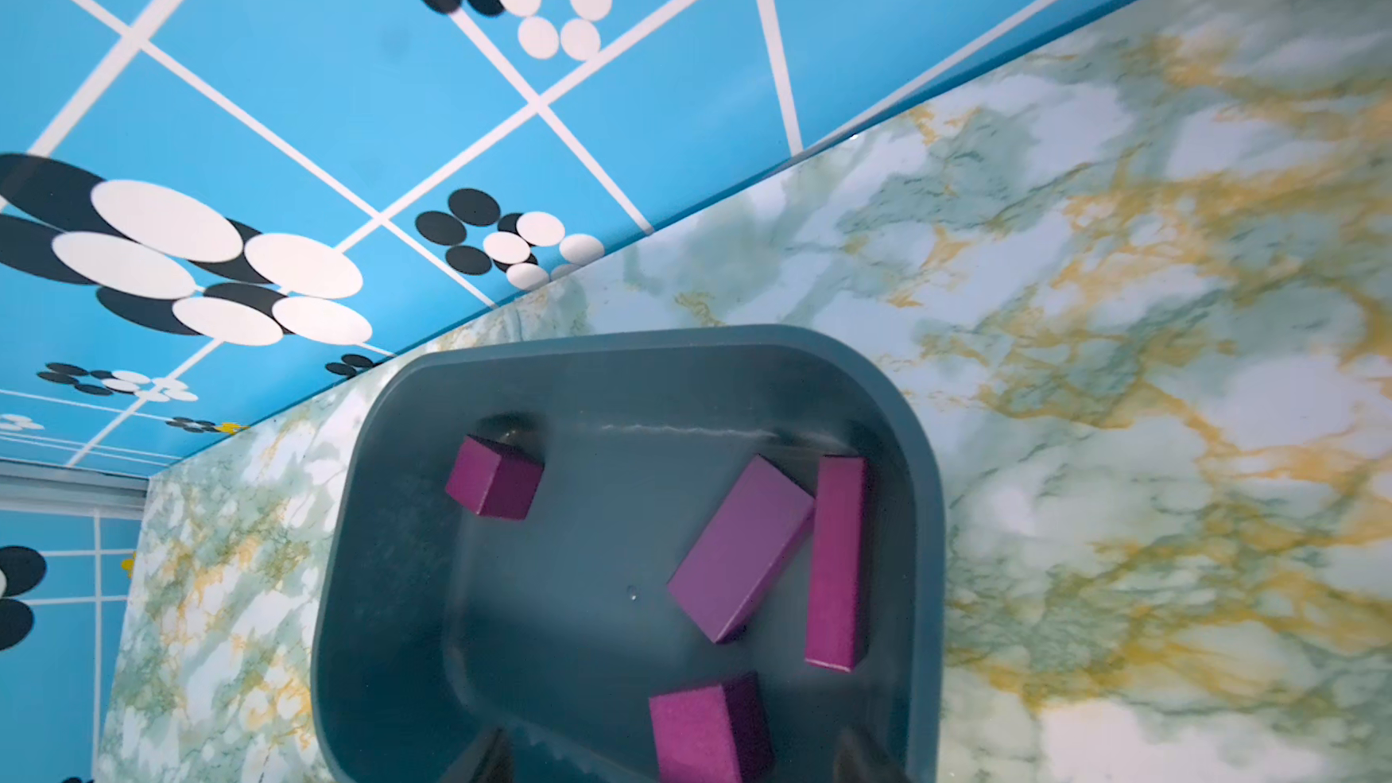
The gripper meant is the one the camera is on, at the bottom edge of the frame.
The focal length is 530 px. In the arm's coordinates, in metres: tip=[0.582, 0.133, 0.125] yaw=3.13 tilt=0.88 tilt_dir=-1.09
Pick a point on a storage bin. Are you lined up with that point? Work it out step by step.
Storage bin: pixel (396, 583)
Going straight down, the gripper lands at: (812, 693)
Gap right in the picture ≈ -0.186 m
Gap up in the picture ≈ 0.036 m
Picture right, in the arm's axes = (cos(yaw), sin(yaw)) = (cos(3.13), sin(3.13)) = (-1.000, 0.012)
Picture up, in the arm's axes = (-sin(yaw), cos(yaw)) = (-0.012, -1.000)
Move = gap right · picture right + gap up · picture up = -0.186 · (-1.000, 0.012) + 0.036 · (-0.012, -1.000) = (0.186, -0.038) m
Goal = tip + move = (0.582, 0.133) + (0.186, -0.038) = (0.768, 0.095) m
Distance to move = √(0.186² + (-0.038)²) = 0.190 m
Lined up (within 0.02 m)? 0.190 ≥ 0.02, so no
